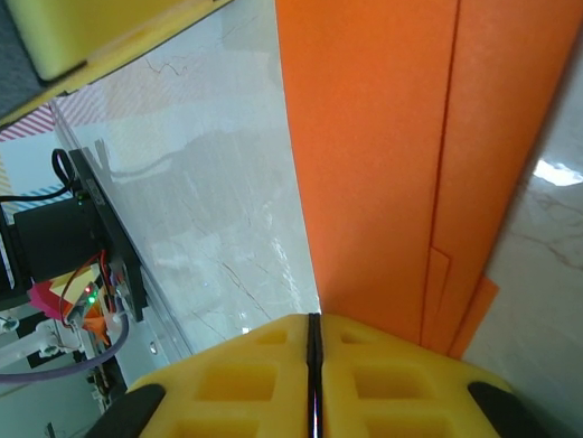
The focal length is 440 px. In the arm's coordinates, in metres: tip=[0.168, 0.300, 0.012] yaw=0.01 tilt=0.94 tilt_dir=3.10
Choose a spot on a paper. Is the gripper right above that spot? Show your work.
Paper: at (404, 124)
Going straight down, the gripper lands at: (343, 321)
Offset right in the image: about 0.015 m
Offset up in the image: about 0.049 m
Image right, in the arm's axes = (cos(yaw), sin(yaw)) = (cos(0.01), sin(0.01)) = (1.000, 0.010)
Image up, in the arm's axes = (-sin(yaw), cos(yaw)) = (-0.010, 1.000)
Move = offset right * image right + offset up * image up = 0.015 * (1.000, 0.010) + 0.049 * (-0.010, 1.000) = (0.015, 0.049) m
New position = tip + move = (0.168, 0.300) + (0.015, 0.049) = (0.183, 0.349) m
Length of the move = sqrt(0.015^2 + 0.049^2) = 0.051 m
Lined up (within 0.02 m)? 0.051 >= 0.02, so no
